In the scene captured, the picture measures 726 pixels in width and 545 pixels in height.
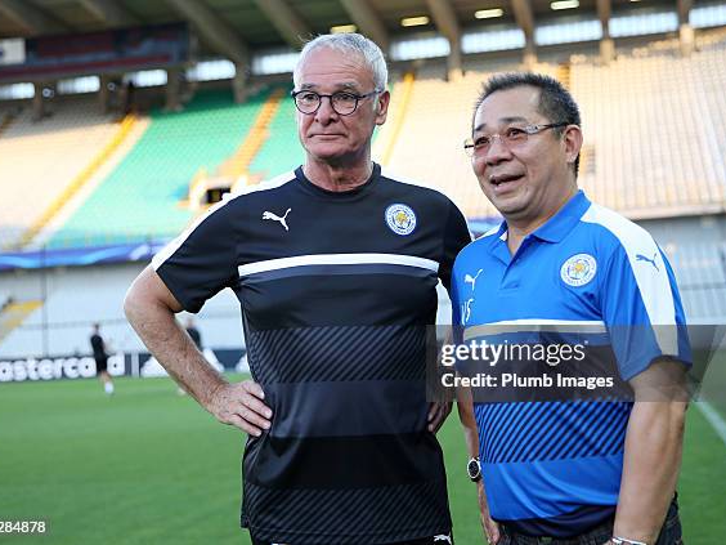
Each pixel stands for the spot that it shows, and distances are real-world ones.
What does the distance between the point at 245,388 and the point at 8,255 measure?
85.4 ft

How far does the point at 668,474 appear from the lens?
2.13 meters

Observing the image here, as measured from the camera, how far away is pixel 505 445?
235 cm

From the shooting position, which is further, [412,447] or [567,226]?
[412,447]

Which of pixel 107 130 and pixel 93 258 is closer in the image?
pixel 93 258

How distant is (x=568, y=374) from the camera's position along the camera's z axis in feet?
7.33

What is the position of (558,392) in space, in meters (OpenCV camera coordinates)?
(0.47, 0.29, 2.26)

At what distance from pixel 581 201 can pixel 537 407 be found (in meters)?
0.53

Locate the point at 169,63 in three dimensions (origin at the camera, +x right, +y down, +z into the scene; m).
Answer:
(-6.15, -6.62, 29.76)

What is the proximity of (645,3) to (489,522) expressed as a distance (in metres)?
29.8

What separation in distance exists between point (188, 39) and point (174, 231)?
742 cm

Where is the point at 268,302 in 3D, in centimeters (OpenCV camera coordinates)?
(-29, 9, 285)

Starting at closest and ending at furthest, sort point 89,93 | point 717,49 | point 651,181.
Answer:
1. point 651,181
2. point 717,49
3. point 89,93

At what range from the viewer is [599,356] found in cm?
220

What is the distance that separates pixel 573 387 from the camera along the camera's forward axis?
7.34ft

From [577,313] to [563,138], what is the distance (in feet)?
1.65

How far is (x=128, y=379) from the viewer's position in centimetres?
2394

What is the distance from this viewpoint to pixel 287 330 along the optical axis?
2840 mm

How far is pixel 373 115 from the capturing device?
2.99 metres

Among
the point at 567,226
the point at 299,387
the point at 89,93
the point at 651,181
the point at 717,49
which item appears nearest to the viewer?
the point at 567,226

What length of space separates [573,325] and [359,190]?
97cm

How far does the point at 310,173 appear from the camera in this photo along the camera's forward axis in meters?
2.97
